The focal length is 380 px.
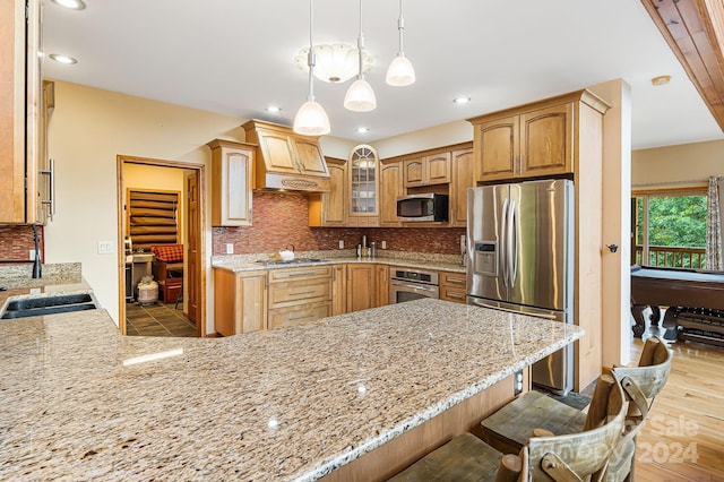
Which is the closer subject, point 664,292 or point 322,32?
point 322,32

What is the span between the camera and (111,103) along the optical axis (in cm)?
370

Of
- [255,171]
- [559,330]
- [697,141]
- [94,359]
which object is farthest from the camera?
[697,141]

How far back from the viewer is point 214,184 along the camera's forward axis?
4.31 metres

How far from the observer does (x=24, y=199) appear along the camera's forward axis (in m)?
0.71

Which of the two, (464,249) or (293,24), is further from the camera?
(464,249)

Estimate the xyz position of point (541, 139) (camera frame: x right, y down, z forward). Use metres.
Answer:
(1.51, -0.86, 3.19)

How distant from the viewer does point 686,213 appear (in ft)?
20.5

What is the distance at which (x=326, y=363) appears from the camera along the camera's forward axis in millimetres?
1092

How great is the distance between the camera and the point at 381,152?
5.71m

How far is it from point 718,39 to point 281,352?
297 centimetres

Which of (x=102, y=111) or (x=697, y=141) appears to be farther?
(x=697, y=141)

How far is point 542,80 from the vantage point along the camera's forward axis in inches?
133

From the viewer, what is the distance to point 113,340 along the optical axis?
134 centimetres

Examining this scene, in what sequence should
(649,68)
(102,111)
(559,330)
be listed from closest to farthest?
(559,330)
(649,68)
(102,111)

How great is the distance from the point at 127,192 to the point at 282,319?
4.74m

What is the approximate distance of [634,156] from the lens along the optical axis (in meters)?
6.28

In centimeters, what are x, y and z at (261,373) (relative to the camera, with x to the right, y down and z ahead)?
(-27, 36, 101)

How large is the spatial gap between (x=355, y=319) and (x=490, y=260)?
2.13 metres

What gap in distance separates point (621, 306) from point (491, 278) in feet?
3.73

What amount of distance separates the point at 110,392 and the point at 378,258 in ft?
15.4

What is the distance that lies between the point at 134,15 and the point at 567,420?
3191mm

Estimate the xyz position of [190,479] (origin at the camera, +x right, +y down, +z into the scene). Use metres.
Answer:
(-0.27, 0.38, 0.60)
